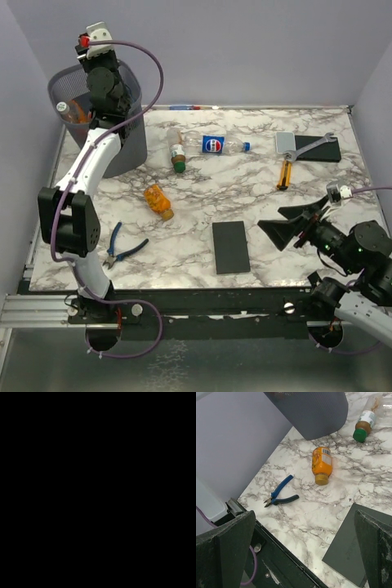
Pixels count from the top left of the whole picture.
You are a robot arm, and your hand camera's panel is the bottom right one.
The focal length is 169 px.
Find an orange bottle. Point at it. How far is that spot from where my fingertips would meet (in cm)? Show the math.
Where the fingertips would meet: at (303, 514), depth ≈ 14.9 cm
Orange bottle: at (322, 465), depth ≈ 51.1 cm
Forward = object depth - fingertip depth = 51.1 - 14.9 = 36.2 cm
Right of the fingertips ≈ 4.1 cm
Down from the fingertips ≈ -10.2 cm
Total distance = sqrt(forward^2 + right^2 + down^2) = sqrt(36.2^2 + 4.1^2 + (-10.2)^2) = 37.8 cm
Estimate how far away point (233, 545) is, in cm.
10.8
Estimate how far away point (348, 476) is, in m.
0.500
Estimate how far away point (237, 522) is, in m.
0.116
